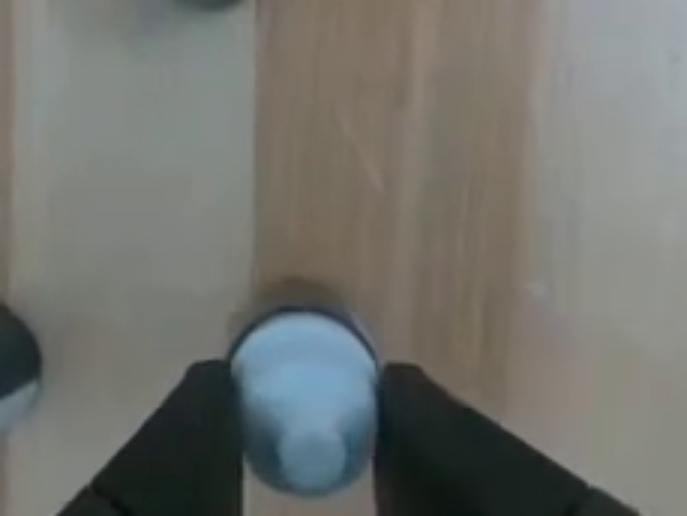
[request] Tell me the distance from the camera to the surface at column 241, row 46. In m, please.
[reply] 0.135 m
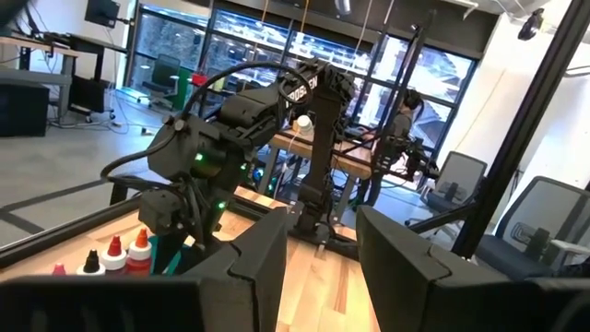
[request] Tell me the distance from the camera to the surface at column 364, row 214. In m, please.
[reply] 0.096 m
